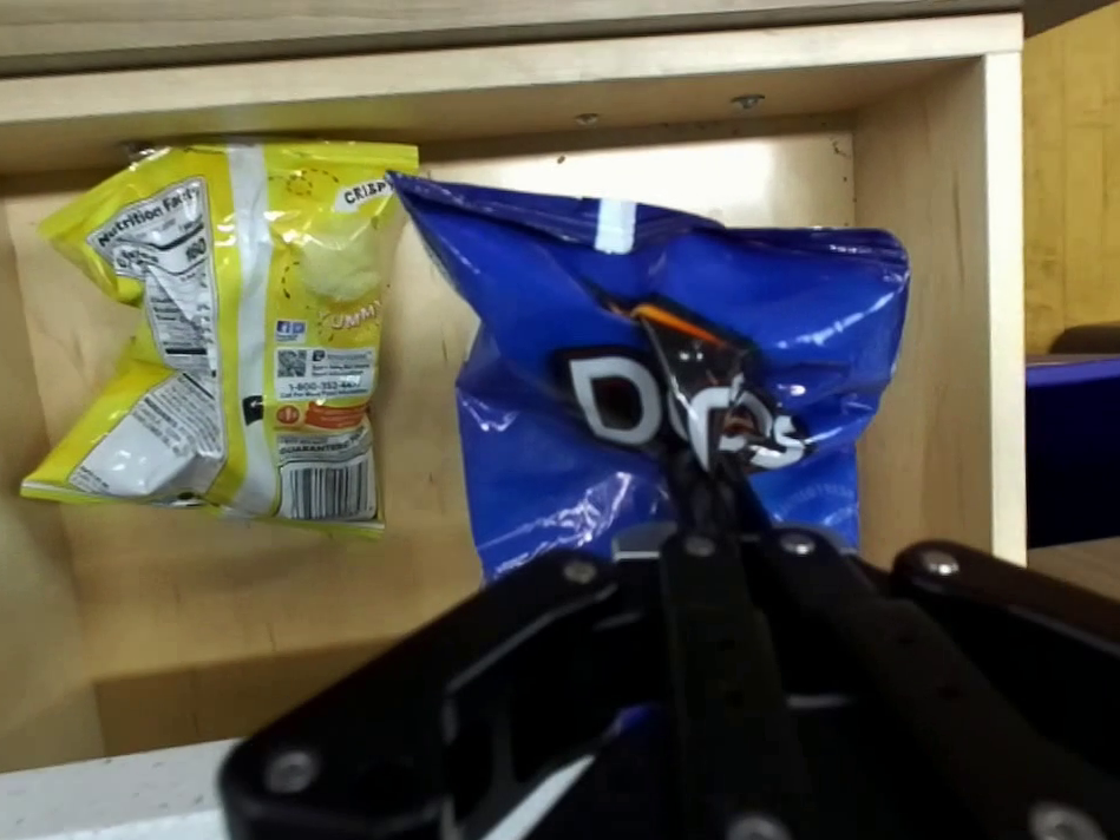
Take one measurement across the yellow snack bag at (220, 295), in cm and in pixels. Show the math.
Actual size ≈ 12.7 cm
Opposite edges: (200, 503), (235, 144)
Apparent size = √((235 - 200)² + (503 - 144)²) = 361 px
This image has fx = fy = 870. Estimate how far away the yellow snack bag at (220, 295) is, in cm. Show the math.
Distance = focal length · actual size / apparent size = 870 · 12.7 / 361 = 30.6 cm
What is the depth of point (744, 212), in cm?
35.4
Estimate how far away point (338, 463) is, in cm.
32.4
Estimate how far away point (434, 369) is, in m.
0.354
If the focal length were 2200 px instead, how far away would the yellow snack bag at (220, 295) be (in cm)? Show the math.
Distance = focal length · actual size / apparent size = 2200 · 12.7 / 361 = 77.4 cm
